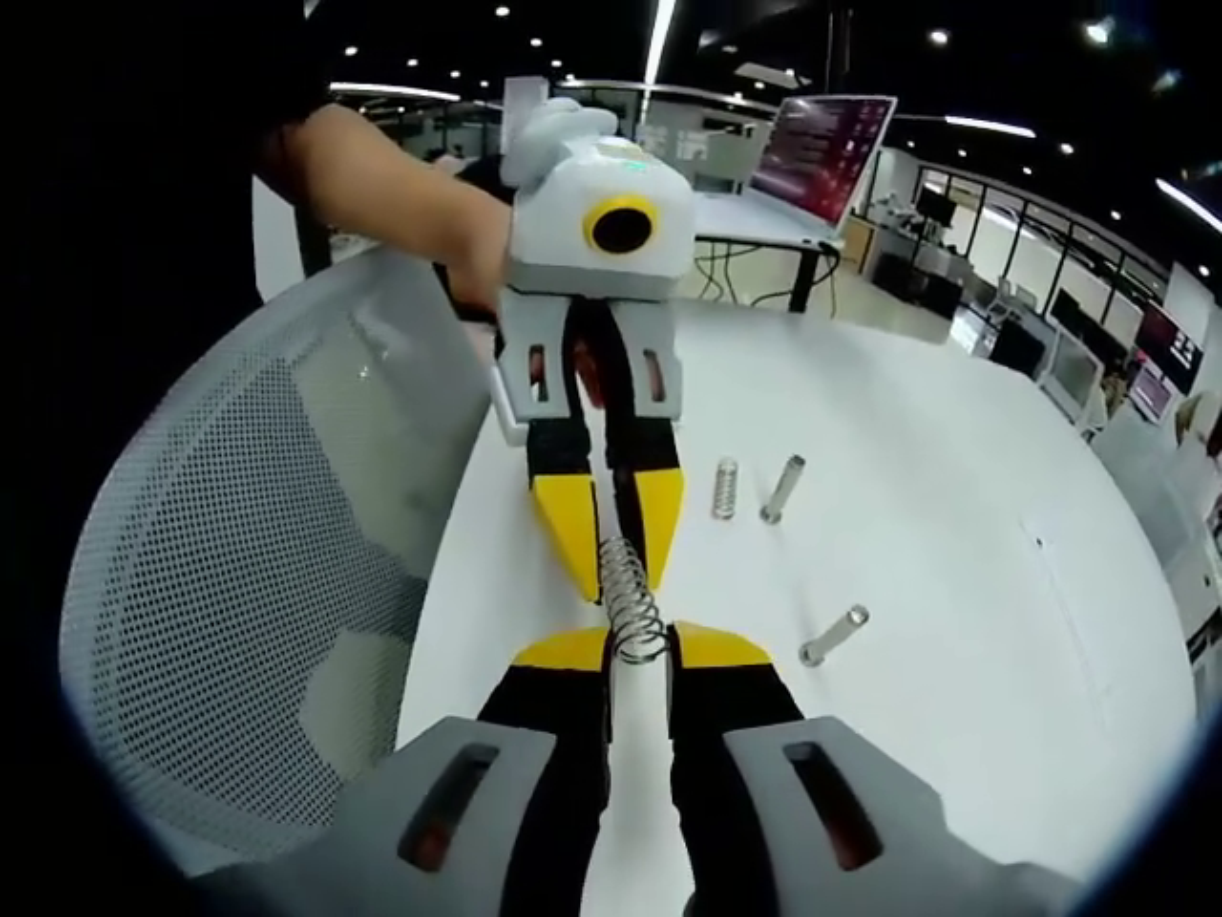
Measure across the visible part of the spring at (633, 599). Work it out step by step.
True size ≈ 1.5 cm
Edge pixels: (606, 605), (651, 596)
Apparent size = √((651 - 606)² + (605 - 596)²) = 46 px
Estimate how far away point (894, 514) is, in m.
0.295
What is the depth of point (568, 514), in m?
0.143
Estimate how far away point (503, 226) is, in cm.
18.7
